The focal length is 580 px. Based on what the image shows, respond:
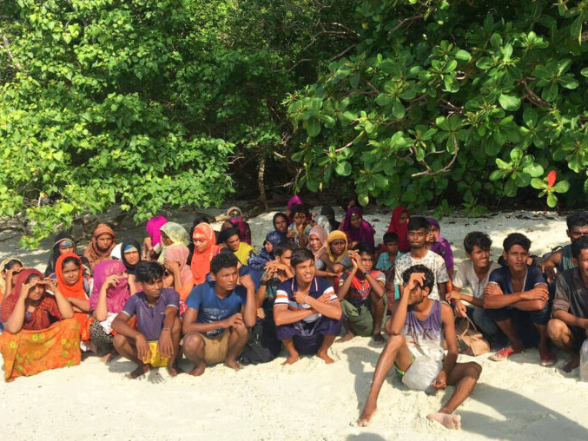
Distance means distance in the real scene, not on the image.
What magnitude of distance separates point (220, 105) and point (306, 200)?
3627mm

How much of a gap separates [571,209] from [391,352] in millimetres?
7502

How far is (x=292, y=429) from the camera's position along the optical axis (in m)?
3.95

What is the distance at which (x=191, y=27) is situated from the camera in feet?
29.6

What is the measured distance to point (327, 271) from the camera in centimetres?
572

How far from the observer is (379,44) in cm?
646

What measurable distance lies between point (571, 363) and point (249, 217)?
302 inches

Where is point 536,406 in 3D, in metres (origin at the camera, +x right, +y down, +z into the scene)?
(1.64, 1.26, 3.90)

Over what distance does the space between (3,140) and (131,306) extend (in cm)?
363

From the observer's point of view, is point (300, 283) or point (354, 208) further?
point (354, 208)

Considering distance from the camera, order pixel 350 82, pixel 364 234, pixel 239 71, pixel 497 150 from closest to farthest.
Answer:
pixel 497 150
pixel 350 82
pixel 364 234
pixel 239 71

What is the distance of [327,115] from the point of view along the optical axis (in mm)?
5008

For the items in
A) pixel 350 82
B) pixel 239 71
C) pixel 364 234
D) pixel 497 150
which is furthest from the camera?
pixel 239 71

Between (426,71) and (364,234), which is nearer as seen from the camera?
(426,71)

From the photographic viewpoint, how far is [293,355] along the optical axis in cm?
502

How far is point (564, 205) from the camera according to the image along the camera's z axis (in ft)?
33.6

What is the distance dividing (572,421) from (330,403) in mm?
1609

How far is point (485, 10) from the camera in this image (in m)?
6.32

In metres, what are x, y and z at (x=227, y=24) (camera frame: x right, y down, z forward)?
(-1.08, -3.21, 9.44)

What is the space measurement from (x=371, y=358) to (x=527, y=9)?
3.44m

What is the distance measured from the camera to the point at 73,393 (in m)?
4.67

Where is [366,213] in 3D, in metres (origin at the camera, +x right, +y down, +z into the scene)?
(1.44, -0.13, 11.35)
